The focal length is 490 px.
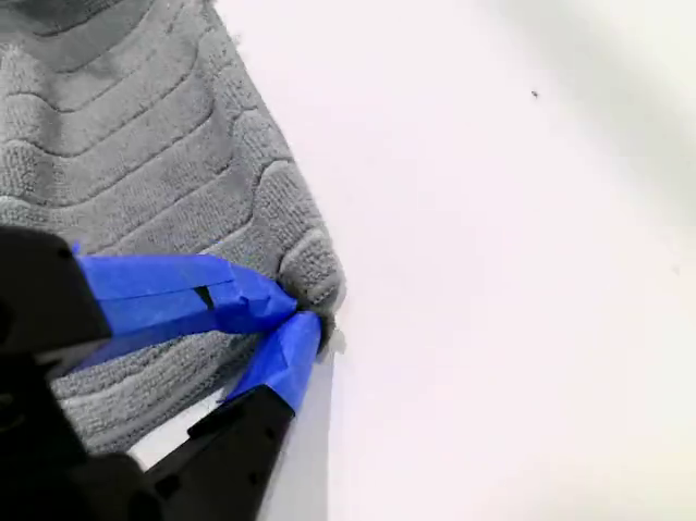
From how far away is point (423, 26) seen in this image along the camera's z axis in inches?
6.81

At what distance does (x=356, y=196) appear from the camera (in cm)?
16.2

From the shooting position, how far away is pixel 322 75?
0.597 feet

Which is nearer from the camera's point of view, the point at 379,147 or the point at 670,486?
the point at 670,486

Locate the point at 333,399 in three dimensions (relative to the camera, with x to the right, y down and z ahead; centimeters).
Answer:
(-0.4, 4.2, 14.7)

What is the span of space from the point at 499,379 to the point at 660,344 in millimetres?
40

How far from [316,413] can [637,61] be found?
14.0cm

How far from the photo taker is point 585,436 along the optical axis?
0.121m

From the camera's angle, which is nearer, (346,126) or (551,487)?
(551,487)

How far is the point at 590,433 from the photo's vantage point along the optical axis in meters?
0.121

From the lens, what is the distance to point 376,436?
139mm

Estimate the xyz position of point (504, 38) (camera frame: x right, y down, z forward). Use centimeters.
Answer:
(5.1, -7.2, 16.0)

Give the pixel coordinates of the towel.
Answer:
[130,163]

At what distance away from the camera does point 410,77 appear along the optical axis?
16.9 centimetres

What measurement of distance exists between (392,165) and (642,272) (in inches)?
3.07

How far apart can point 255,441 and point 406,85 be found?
0.127m

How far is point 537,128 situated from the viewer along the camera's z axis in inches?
5.81
